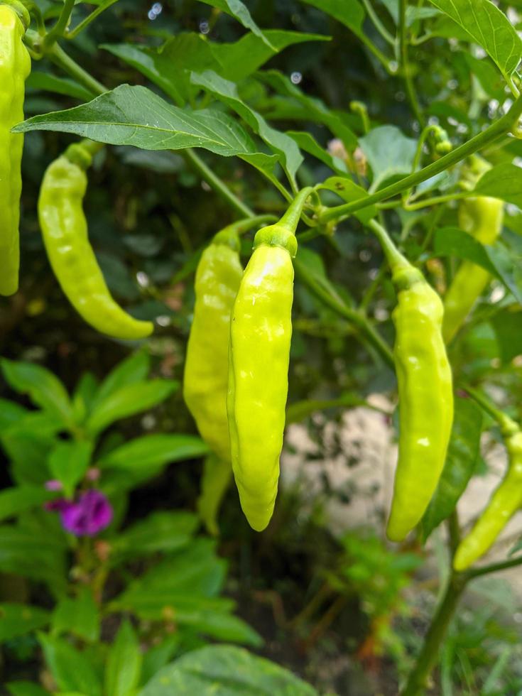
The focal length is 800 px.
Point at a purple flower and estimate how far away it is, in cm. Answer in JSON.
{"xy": [84, 513], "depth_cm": 51.8}
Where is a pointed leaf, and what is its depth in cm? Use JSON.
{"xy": [145, 123], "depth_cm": 20.4}
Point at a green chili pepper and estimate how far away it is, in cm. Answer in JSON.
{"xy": [261, 365], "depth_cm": 20.9}
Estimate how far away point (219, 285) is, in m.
0.251
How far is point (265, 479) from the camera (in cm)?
20.7
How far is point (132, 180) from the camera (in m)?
0.596
